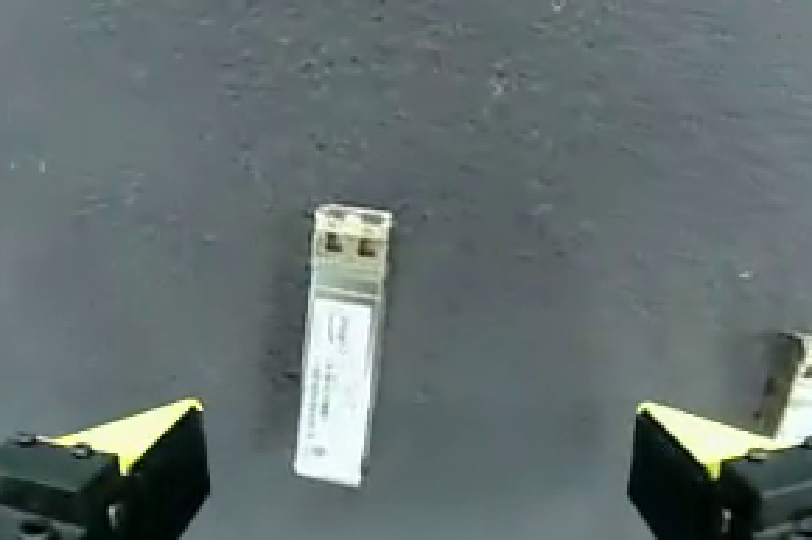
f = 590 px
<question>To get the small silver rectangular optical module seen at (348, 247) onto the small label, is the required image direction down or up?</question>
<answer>Down.</answer>
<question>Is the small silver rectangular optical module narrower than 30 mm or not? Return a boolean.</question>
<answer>True</answer>
